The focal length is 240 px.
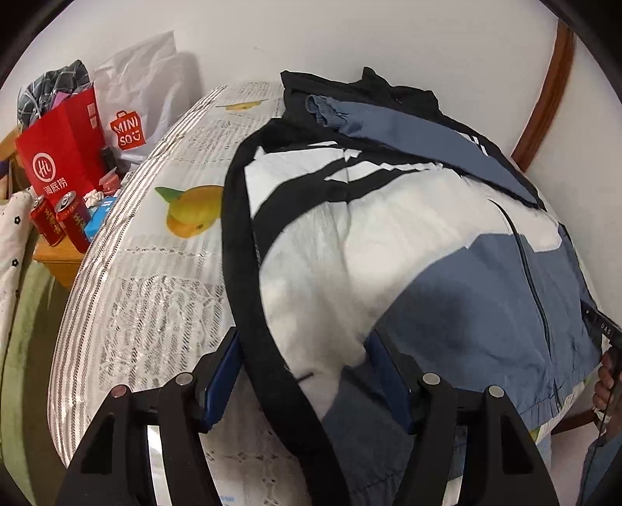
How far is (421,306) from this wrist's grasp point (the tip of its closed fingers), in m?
0.071

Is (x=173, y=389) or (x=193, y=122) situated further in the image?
(x=193, y=122)

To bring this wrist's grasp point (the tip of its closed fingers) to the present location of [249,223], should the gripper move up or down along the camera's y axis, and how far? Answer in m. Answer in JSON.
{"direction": "up", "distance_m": 0.060}

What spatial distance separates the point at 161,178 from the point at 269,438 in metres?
0.235

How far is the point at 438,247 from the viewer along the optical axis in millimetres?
166

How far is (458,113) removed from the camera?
0.458m

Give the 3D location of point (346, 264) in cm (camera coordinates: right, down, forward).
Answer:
(2.4, -0.2, 15.4)

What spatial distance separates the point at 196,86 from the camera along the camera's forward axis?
0.408 m

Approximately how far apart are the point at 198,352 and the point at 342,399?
0.079 metres

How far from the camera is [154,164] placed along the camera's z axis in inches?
8.18

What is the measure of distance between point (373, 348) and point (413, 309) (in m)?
0.052

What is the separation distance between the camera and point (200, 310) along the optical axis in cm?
12.9

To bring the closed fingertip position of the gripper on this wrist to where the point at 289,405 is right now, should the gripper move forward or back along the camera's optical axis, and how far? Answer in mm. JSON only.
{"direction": "back", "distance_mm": 40}

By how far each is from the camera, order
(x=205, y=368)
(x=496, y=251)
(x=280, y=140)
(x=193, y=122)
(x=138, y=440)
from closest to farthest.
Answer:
(x=138, y=440), (x=205, y=368), (x=496, y=251), (x=280, y=140), (x=193, y=122)

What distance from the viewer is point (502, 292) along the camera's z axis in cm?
13.6

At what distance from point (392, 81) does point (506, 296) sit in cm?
55.1

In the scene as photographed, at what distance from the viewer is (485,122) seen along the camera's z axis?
45.2 cm

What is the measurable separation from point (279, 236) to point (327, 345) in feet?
0.197

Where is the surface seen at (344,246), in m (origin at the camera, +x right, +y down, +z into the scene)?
(0.024, -0.014, 0.162)

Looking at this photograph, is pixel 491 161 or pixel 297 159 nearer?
pixel 297 159

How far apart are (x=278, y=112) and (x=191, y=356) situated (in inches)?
13.44

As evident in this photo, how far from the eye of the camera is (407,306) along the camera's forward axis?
0.138 metres

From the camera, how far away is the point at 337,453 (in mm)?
85

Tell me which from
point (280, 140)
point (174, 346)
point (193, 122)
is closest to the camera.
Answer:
point (174, 346)

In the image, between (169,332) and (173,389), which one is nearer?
(173,389)

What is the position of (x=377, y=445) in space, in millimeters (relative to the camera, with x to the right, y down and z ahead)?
(33, 85, 88)

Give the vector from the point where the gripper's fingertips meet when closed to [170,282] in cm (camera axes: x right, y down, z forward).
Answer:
(-8.7, -2.5, 0.5)
